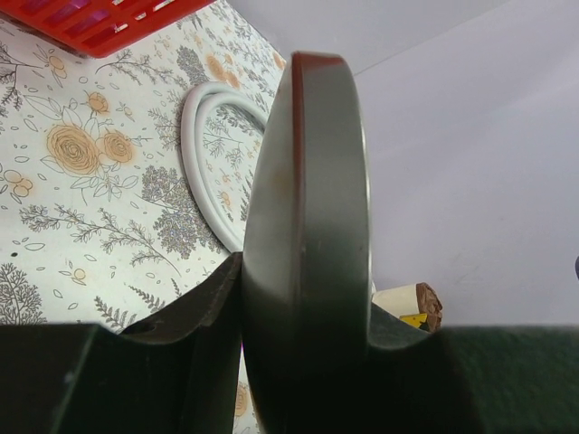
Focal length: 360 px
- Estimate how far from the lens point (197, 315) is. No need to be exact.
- About 8 centimeters
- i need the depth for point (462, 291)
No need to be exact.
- About 81 centimeters
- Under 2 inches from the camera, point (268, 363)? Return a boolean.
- False
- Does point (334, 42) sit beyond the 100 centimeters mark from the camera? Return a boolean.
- False
